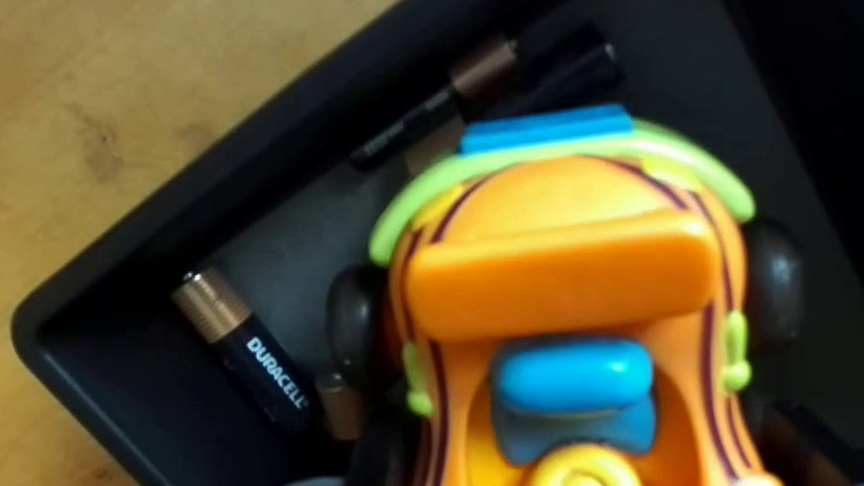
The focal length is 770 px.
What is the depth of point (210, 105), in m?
0.187
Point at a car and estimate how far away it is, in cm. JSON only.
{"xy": [556, 244], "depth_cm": 11.7}
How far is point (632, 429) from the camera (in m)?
0.137
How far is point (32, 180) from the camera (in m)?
0.199
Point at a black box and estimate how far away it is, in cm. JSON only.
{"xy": [781, 52], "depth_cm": 15.5}
